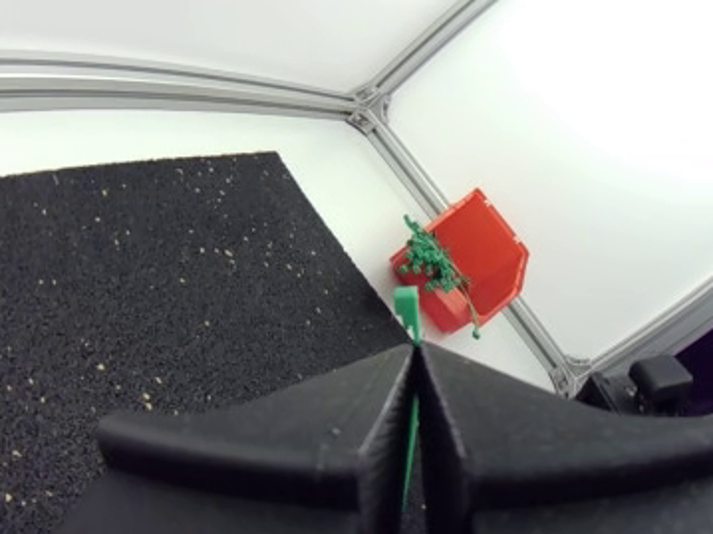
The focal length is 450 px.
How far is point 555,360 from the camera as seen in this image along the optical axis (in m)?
0.809

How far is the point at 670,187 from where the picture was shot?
26.15 inches

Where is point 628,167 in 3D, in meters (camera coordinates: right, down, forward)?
(0.487, -0.175, 0.692)

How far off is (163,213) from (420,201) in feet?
1.877

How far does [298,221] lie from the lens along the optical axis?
1.651 feet

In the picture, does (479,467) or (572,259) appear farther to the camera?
(572,259)

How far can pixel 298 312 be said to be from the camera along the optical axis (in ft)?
1.359

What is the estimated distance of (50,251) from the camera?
0.850 feet

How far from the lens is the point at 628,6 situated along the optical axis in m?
0.606

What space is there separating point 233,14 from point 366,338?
1.294ft

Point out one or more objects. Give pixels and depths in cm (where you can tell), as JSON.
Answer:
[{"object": "tie", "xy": [408, 310]}, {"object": "red box", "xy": [473, 261], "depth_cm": 73.4}]

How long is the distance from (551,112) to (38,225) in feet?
2.587

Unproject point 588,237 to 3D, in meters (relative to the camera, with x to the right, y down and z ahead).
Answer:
(0.430, -0.051, 0.759)

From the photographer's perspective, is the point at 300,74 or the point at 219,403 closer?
the point at 219,403

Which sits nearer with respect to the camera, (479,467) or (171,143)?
(479,467)

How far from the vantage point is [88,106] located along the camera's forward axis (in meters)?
0.363

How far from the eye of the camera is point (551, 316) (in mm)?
828

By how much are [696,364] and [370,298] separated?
1.776m
